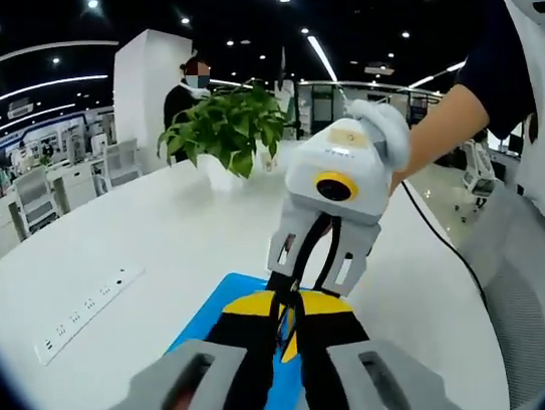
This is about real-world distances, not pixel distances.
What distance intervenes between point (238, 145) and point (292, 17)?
352.7cm

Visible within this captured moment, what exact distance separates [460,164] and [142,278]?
5.949 meters

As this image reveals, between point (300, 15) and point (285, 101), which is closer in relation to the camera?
point (285, 101)

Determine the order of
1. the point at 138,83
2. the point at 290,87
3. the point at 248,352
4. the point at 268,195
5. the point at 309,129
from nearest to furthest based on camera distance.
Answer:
the point at 248,352, the point at 268,195, the point at 290,87, the point at 138,83, the point at 309,129

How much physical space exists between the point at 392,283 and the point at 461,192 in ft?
12.886

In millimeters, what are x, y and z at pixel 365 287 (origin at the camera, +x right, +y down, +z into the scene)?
(135, 124, 274)

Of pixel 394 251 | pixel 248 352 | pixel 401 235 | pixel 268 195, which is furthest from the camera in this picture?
pixel 268 195

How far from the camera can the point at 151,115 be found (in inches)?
98.84

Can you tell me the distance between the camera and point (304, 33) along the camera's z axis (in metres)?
2.928

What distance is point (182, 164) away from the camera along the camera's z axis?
3.579 ft

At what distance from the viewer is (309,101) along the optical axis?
5101 mm

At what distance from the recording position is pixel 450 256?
29.1 cm

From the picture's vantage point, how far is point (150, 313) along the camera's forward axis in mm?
236

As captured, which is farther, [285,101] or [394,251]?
[285,101]

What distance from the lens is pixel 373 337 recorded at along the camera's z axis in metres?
0.196

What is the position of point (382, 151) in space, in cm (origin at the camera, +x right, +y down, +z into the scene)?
(7.2, -3.5, 12.3)

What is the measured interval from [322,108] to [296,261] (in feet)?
18.682

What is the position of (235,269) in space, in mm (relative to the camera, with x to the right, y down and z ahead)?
(-61, 106, 333)

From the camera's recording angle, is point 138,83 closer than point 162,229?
No

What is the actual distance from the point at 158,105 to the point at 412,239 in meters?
3.364

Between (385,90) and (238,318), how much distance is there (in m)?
6.258

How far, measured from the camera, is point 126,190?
2.405ft

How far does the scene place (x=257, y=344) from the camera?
63 millimetres
